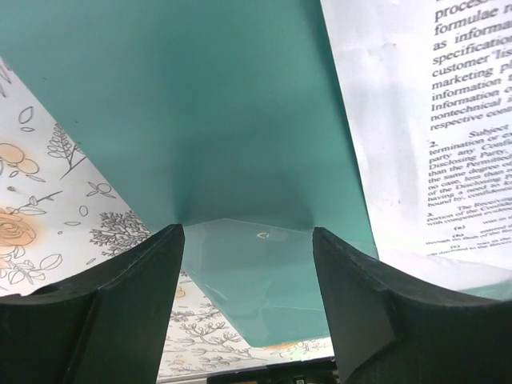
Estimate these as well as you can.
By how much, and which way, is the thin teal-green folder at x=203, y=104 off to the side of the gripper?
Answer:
Roughly 1.5 centimetres to the left.
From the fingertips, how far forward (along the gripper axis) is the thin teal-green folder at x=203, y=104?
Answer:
Approx. 1.4 centimetres.
